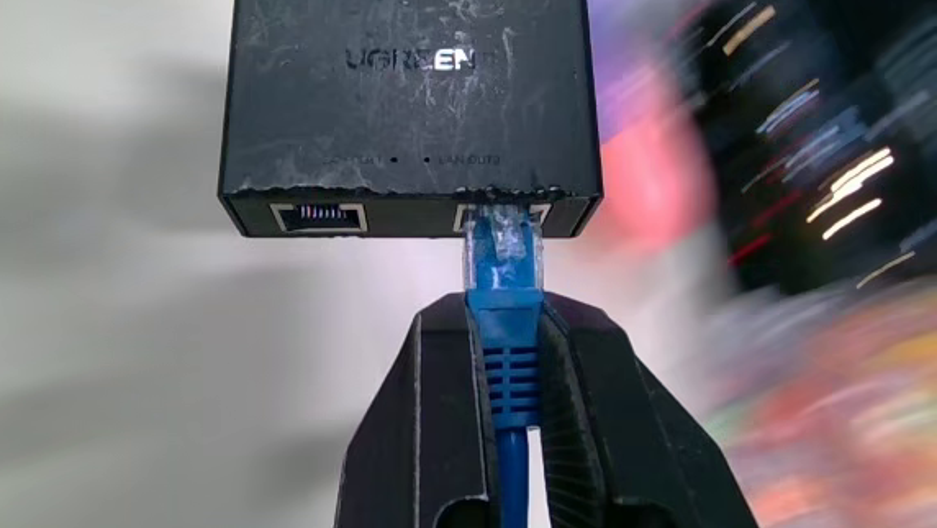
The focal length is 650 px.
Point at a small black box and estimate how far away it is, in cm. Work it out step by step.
Position in the image: (410, 87)
Edge pixels: (228, 89), (592, 89)
Size in pixels = 592 - 228 = 364 px
Actual size: about 5.4 cm
Distance from the camera = focal length * actual size / size in pixels = 650 * 5.4 / 364 = 9.6 cm
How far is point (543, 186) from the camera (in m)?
0.092
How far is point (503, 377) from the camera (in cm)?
9.0
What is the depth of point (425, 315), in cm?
8.9
